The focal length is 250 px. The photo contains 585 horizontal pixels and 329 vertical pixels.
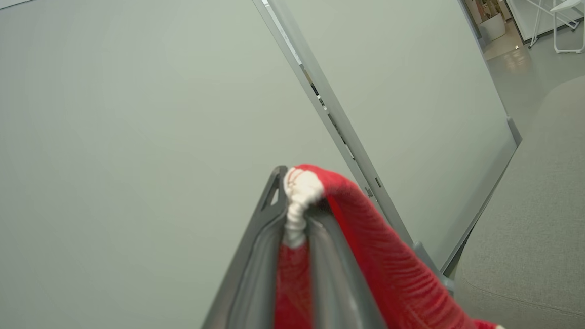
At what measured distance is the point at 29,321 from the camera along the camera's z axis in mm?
373

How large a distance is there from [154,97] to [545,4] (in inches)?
138.30

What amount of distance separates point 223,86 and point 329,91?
307 millimetres

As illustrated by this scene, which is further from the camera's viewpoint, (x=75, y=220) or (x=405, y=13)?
(x=405, y=13)

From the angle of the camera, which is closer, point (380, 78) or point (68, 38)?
point (68, 38)

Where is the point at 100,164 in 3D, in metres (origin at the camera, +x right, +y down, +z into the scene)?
(-0.366, 0.000, 0.450)

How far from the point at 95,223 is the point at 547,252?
83.8 centimetres

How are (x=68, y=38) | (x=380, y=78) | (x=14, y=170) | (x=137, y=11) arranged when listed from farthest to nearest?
(x=380, y=78)
(x=137, y=11)
(x=68, y=38)
(x=14, y=170)

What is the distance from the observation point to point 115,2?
0.49m

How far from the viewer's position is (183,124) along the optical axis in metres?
0.53

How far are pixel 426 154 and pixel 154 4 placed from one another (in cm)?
91.2

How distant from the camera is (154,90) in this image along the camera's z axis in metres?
0.51

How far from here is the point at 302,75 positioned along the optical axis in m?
0.69

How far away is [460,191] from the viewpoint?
96.6 cm

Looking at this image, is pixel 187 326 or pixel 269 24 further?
pixel 269 24

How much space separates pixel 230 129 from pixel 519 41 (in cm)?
399.8

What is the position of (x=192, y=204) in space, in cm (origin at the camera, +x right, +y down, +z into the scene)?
(-21.9, 8.7, 52.7)

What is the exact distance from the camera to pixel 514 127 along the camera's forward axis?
45.97 inches

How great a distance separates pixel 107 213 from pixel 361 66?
768 mm

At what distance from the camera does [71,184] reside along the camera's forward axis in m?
0.43

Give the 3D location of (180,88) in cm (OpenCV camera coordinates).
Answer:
(-24.3, -16.6, 53.5)

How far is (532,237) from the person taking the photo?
1.531 ft

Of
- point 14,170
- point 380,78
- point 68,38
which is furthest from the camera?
point 380,78
